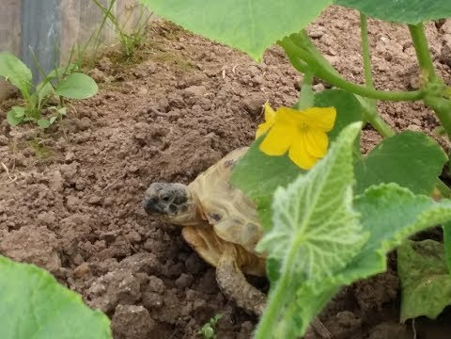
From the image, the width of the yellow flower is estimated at 0.053 meters.
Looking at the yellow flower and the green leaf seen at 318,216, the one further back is the yellow flower.
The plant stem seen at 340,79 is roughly 0.007 meters across.
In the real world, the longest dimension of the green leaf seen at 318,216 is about 0.074 meters.
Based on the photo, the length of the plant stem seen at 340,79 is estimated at 0.113 meters.
